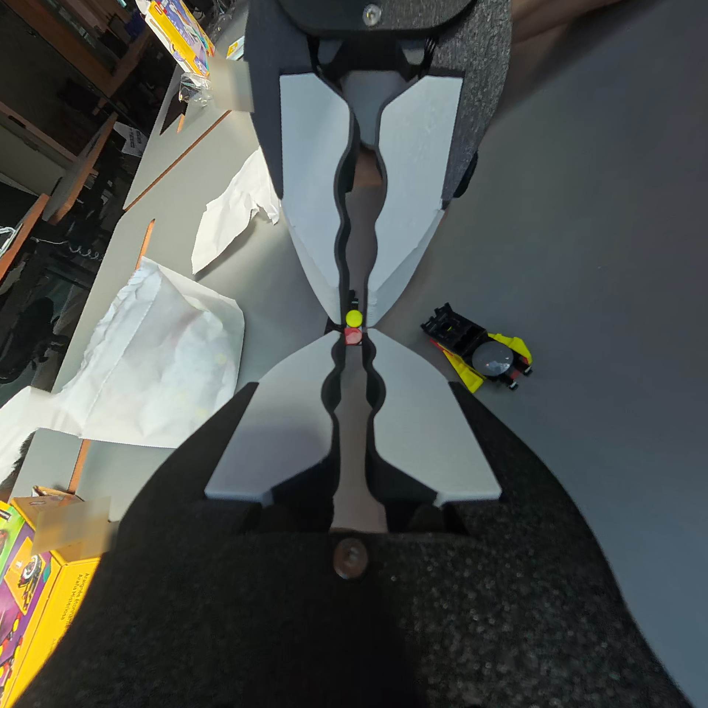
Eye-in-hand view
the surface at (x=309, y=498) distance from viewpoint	72 millimetres
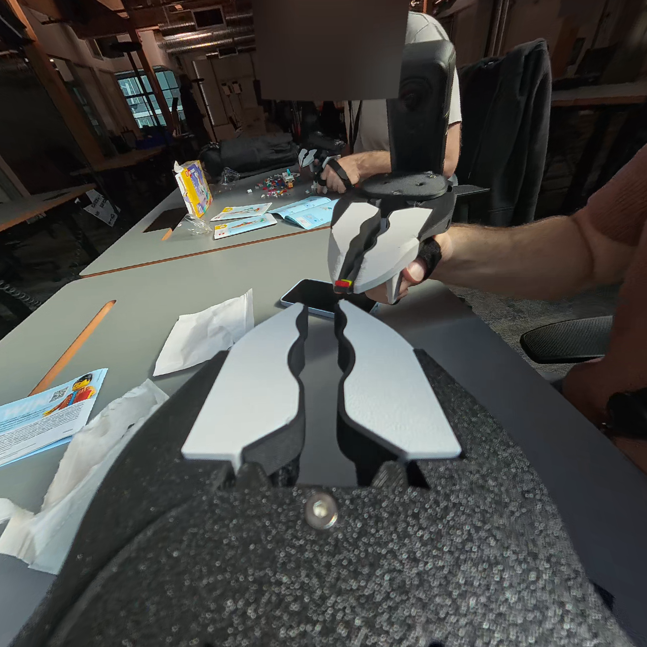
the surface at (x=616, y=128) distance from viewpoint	1870 millimetres
